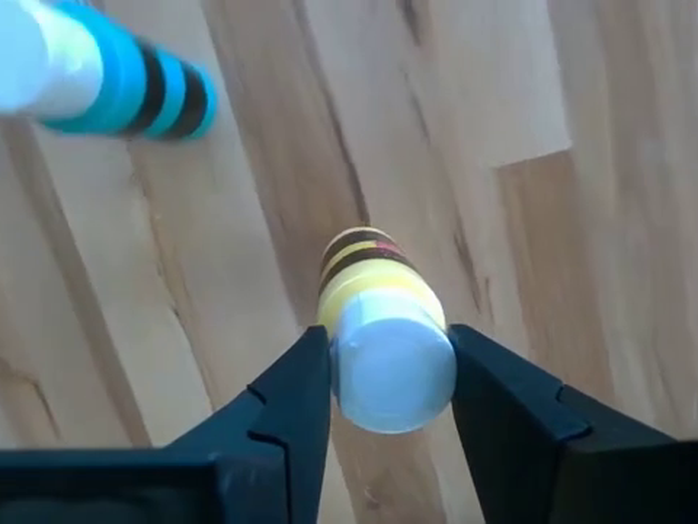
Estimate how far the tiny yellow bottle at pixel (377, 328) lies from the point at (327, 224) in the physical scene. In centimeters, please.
11.5

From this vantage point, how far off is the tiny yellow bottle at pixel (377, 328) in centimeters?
9.3

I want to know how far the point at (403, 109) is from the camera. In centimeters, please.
19.2

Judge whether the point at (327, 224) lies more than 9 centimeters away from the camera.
yes

